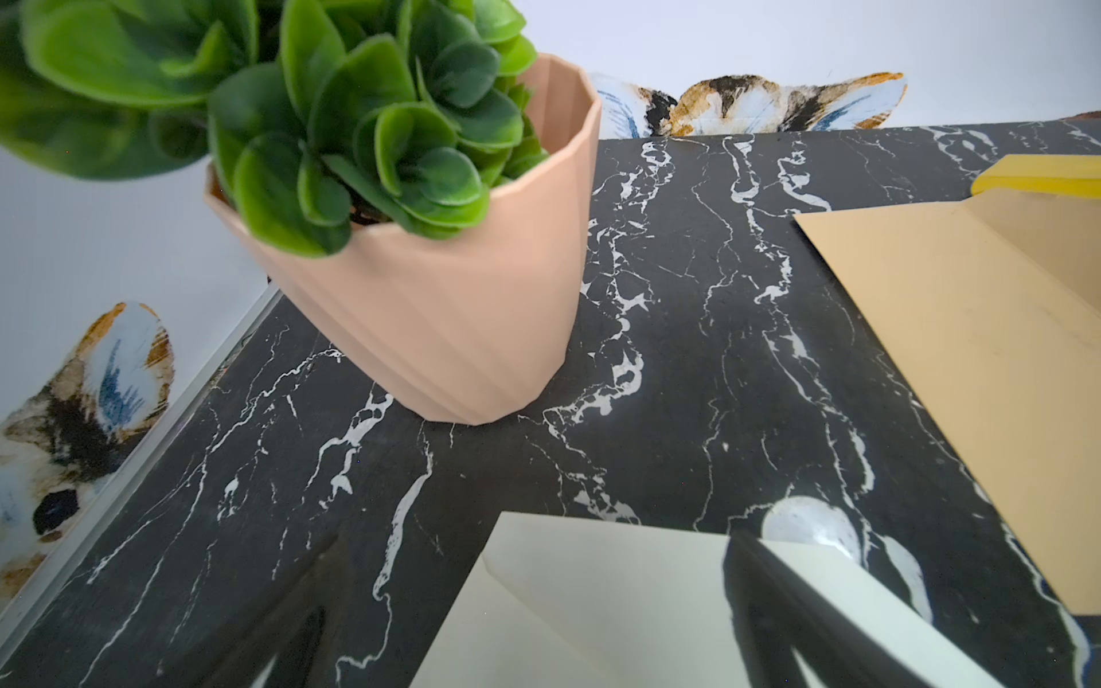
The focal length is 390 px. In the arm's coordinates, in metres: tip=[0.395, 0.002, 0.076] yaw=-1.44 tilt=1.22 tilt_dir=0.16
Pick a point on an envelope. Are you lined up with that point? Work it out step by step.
Envelope: at (590, 603)
Spot straight below the gripper: (554, 607)
Offset right in the image ≈ 0.013 m
Offset up in the image ≈ 0.001 m
Image right, in the arm's axes = (cos(yaw), sin(yaw)) = (cos(-1.44), sin(-1.44)) = (0.130, -0.991)
Image up, in the arm's axes = (-sin(yaw), cos(yaw)) = (0.991, 0.130)
Move = offset right · image right + offset up · image up = 0.013 · (0.130, -0.991) + 0.001 · (0.991, 0.130) = (0.003, -0.013) m
Target = tip + move = (0.395, 0.002) + (0.003, -0.013) = (0.398, -0.011) m
Distance to move = √(0.003² + (-0.013)²) = 0.013 m
Lined up (within 0.02 m)? 0.013 < 0.02, so yes
